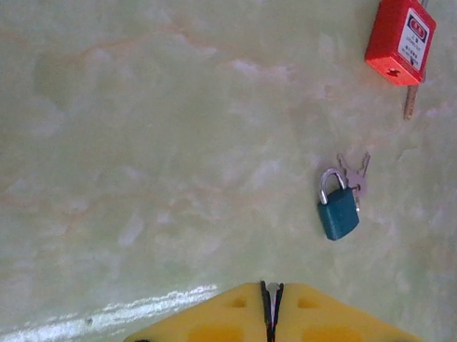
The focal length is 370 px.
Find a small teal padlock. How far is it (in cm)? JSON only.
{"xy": [337, 208], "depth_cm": 21.7}
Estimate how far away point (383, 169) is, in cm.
25.7
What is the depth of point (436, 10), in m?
0.280
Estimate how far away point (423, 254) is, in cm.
30.2
